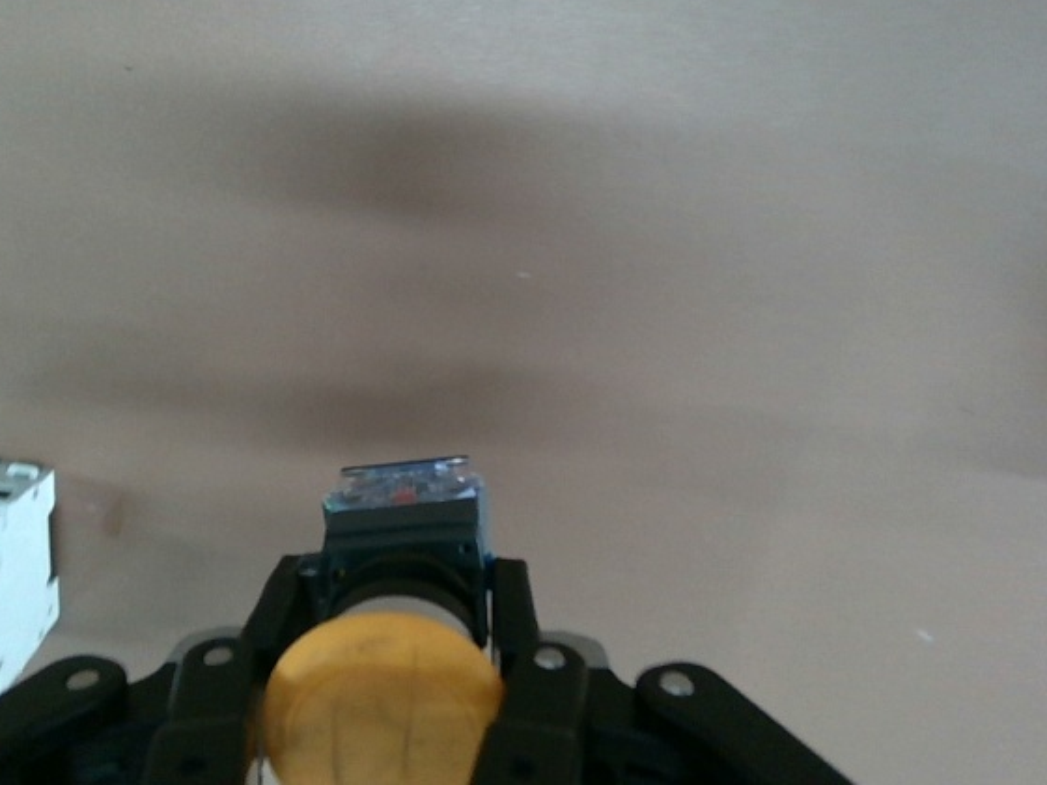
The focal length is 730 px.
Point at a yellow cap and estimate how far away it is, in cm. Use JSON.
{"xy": [381, 700], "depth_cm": 10.9}
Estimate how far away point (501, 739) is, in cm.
9.1
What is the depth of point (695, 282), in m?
0.25
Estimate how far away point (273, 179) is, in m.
0.24
